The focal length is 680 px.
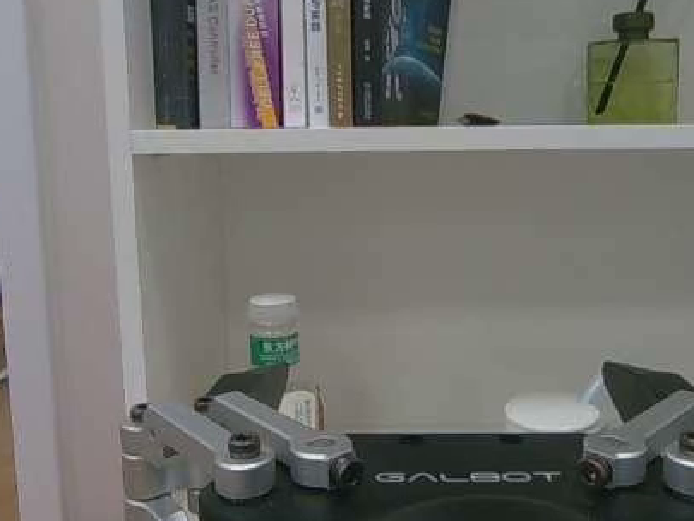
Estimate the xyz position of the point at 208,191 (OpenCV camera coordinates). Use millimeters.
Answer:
(-146, -74, 733)

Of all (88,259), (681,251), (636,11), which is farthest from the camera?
(88,259)

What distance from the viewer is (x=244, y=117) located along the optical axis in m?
0.578

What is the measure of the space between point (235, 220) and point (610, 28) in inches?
18.54

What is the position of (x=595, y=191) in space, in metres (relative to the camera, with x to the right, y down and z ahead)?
(0.281, -0.078, 0.738)

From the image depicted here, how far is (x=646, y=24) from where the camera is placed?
645mm

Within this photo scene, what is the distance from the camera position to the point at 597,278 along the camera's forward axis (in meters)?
0.755

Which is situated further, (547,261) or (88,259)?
(88,259)

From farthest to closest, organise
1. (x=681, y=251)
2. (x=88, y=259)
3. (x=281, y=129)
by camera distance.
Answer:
(x=88, y=259)
(x=681, y=251)
(x=281, y=129)

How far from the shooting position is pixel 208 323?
73.6cm

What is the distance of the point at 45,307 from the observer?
0.826 m

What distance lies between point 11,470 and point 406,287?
1.907m

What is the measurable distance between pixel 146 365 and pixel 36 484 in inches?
16.13

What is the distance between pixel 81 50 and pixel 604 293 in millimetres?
652

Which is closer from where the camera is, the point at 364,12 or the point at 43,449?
the point at 364,12

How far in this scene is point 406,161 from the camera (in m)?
0.669

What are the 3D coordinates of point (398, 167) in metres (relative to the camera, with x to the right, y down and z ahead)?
(0.058, -0.104, 0.744)

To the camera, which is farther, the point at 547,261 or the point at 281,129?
the point at 547,261

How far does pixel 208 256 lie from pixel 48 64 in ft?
0.950

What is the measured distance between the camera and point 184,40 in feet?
1.909

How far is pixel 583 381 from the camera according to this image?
0.743 meters

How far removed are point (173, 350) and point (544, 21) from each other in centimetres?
51.0

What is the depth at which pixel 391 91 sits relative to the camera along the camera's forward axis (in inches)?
22.93
